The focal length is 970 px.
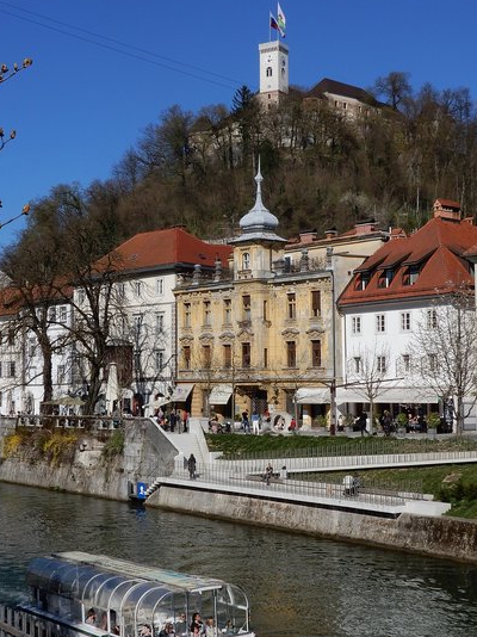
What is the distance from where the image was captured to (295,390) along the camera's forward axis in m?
62.6

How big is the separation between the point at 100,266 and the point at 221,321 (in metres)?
13.1

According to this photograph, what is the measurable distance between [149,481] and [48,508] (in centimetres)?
507

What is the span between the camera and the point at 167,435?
4897 cm

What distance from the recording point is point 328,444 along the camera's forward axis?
47.3m

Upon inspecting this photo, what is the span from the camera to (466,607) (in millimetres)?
25225

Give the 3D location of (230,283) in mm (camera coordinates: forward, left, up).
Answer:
(66282, 527, 2389)

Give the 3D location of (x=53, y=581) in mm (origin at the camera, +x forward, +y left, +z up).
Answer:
(23729, 4548, -6447)

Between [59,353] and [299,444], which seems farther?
[59,353]

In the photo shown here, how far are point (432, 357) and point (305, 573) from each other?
23445 millimetres

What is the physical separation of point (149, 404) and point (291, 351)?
1088cm

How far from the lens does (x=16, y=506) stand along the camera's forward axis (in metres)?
46.8

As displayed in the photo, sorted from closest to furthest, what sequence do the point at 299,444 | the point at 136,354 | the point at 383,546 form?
the point at 383,546 < the point at 299,444 < the point at 136,354

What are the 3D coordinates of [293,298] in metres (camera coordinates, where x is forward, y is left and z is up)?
(63.70, -3.63, 1.28)

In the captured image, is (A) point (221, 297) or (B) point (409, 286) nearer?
(B) point (409, 286)

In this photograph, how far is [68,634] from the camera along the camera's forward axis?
2191cm

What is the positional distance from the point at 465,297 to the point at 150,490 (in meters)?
19.7

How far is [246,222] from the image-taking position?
67.2 meters

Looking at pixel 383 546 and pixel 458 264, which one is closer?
pixel 383 546

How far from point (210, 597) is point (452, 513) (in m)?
15.0

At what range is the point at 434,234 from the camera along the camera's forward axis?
5951cm

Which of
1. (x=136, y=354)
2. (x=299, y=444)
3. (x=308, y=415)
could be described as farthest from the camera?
(x=136, y=354)

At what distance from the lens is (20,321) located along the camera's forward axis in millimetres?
63808
